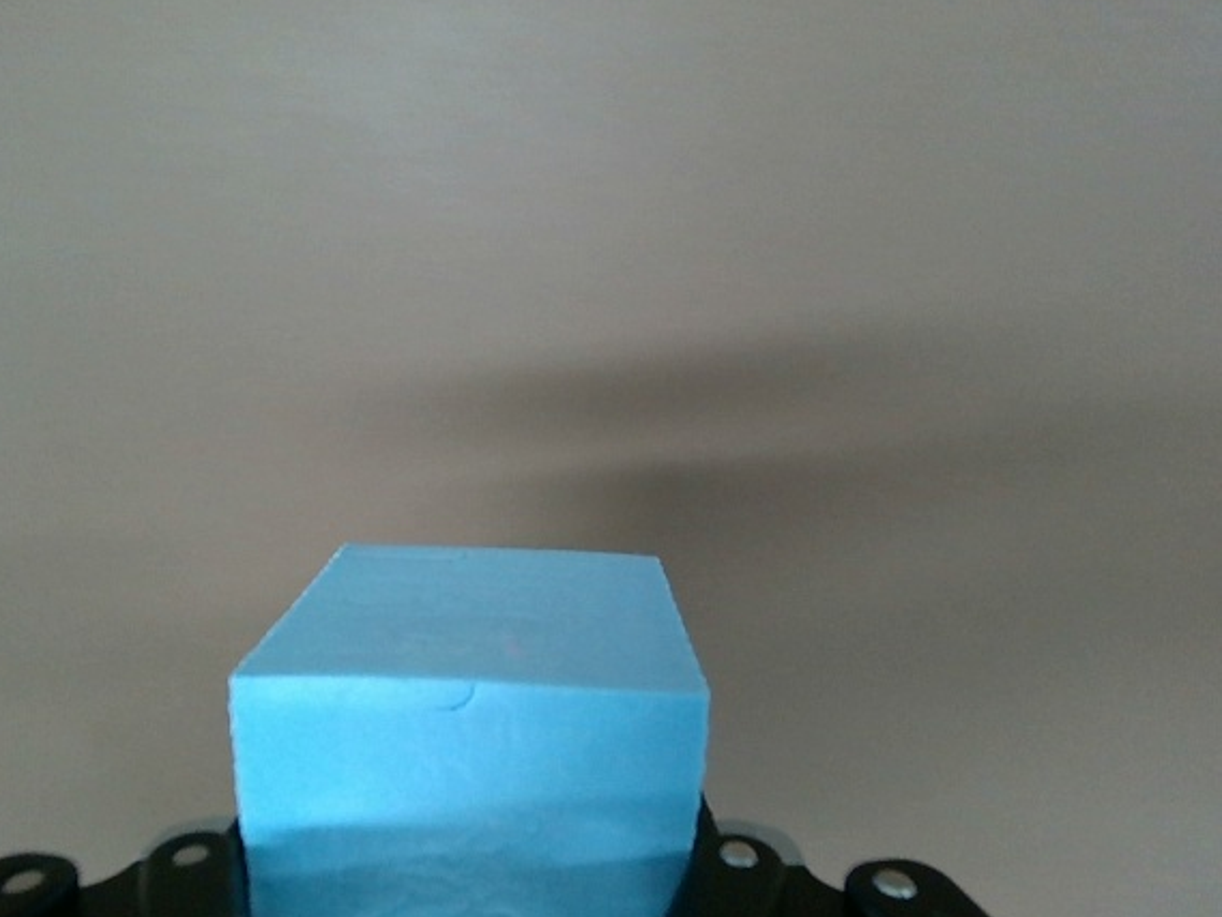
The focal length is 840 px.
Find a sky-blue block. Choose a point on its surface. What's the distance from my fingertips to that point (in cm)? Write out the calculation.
Where the fingertips would meet: pixel (489, 770), depth ≈ 16.4 cm
Sky-blue block: pixel (471, 724), depth ≈ 10.7 cm
Ahead = object depth − fingertip depth = 10.7 − 16.4 = -5.7 cm
Right of the fingertips ≈ 0.1 cm
Down from the fingertips ≈ -2.8 cm
Total distance = √(ahead² + right² + down²) = √((-5.7)² + 0.1² + (-2.8)²) = 6.4 cm
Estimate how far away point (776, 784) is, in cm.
41.9
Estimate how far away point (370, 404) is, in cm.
35.7
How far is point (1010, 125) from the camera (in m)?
0.32
